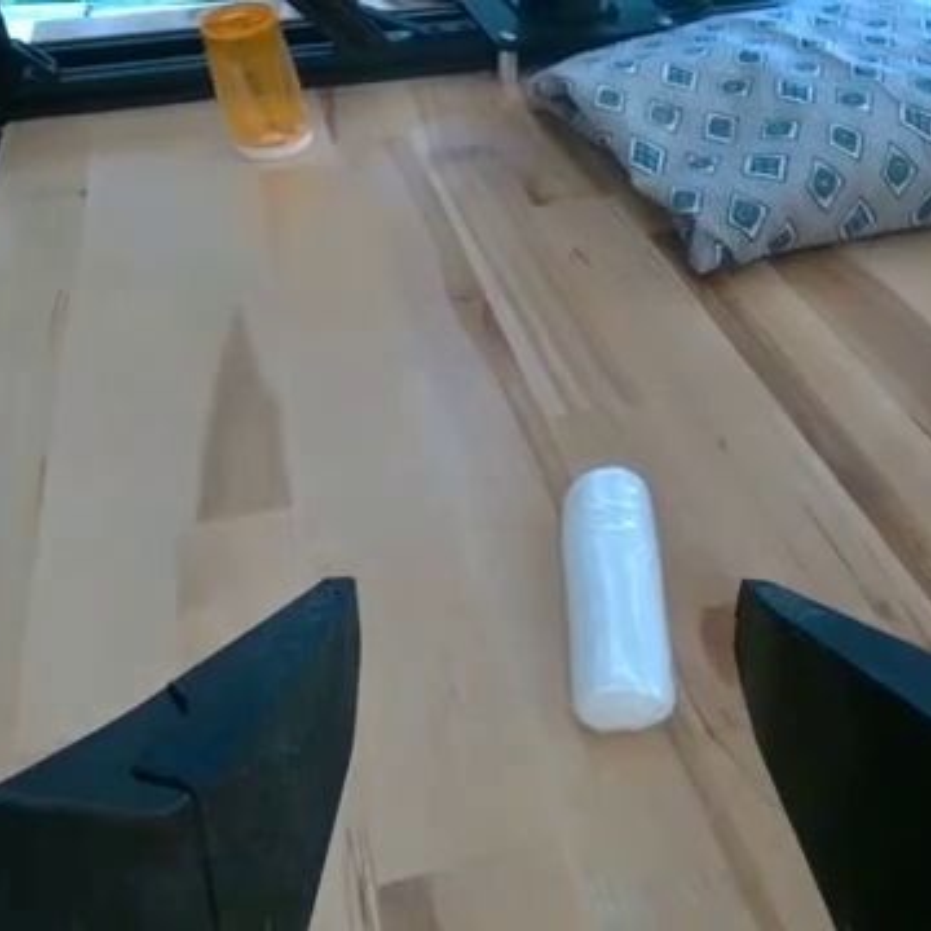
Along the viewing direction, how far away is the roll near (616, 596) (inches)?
8.9

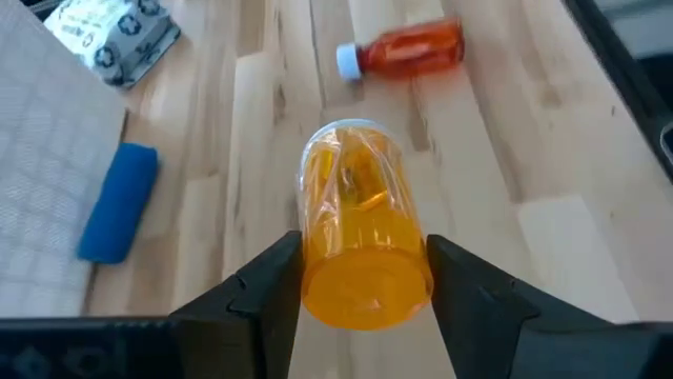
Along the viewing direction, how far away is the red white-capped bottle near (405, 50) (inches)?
11.4

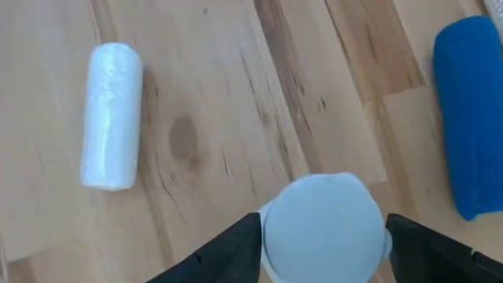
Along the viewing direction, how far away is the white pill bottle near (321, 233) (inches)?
3.6

